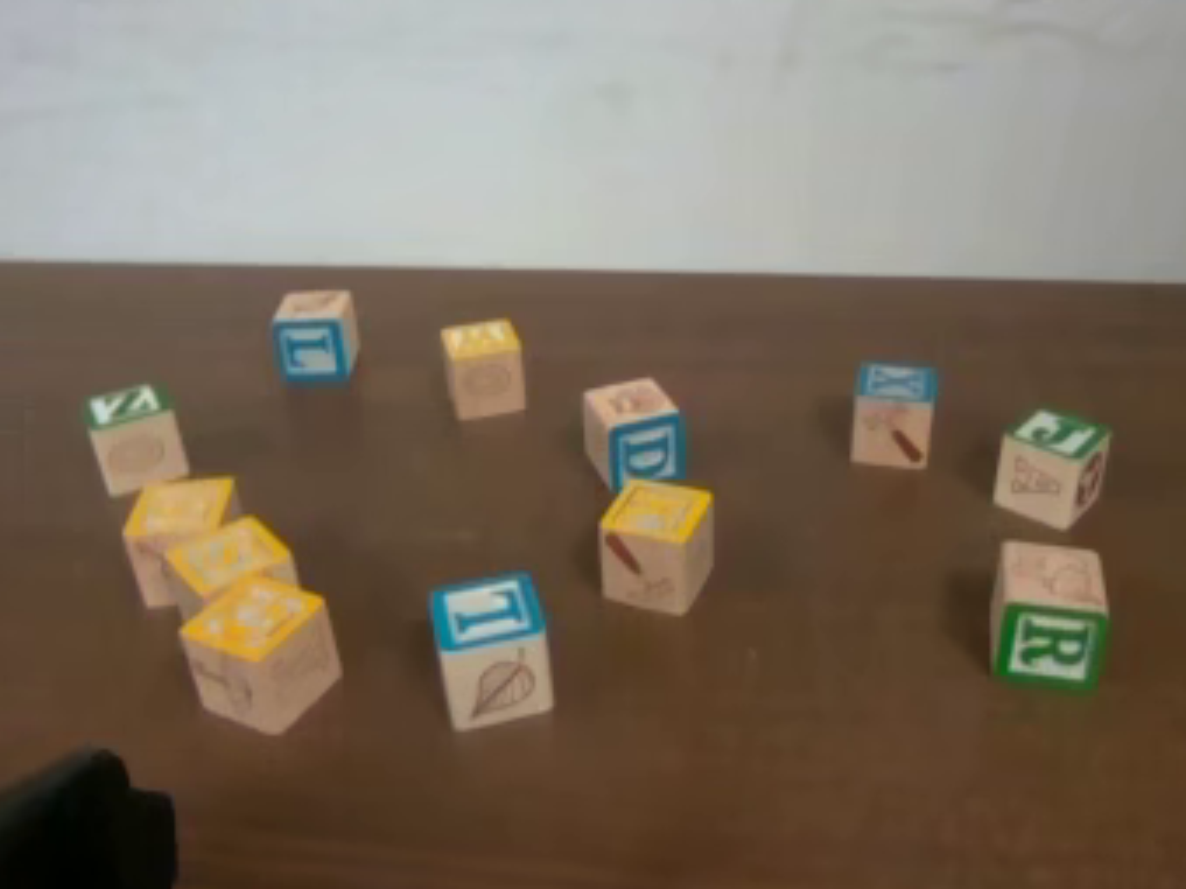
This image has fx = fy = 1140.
To pick up the cube at (491, 642), how wide is it across, in centimeters? Round it. Use a full sentence.
=> The real width of the cube at (491, 642) is roughly 3 centimetres.
Let me know the depth of the cube at (491, 642). Give it in centimeters. Round it. Use a full sentence.
=> The depth of the cube at (491, 642) is 32 centimetres.
